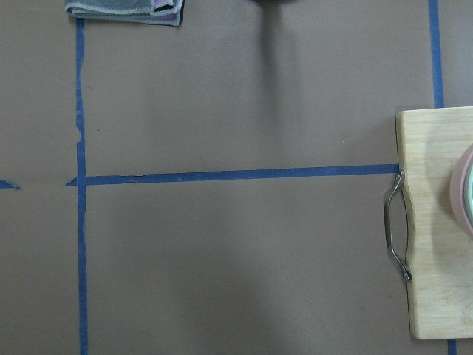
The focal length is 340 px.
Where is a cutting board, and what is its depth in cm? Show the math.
Position in the image: (434, 137)
Edges: (434, 109), (434, 338)
Size in the image = 338 - 109 = 229 px
Physical size ≈ 23.7 cm
Depth = focal length × physical size / size in the image = 340 × 23.7 / 229 = 35.2 cm
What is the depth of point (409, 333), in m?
0.366
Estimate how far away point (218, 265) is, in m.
0.380
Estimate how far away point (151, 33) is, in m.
0.393
